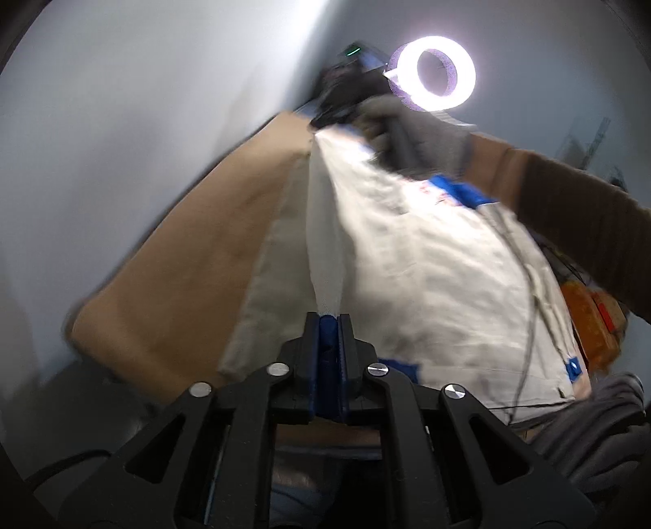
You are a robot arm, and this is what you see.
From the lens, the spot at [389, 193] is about 406 mm away.
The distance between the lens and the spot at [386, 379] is 73 mm.
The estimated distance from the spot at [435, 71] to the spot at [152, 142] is 832 mm.
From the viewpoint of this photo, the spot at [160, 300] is 158 mm away.
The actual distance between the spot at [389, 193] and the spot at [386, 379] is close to 375 mm.
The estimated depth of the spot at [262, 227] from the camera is 259 mm.
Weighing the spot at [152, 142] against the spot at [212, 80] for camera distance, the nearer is the spot at [152, 142].
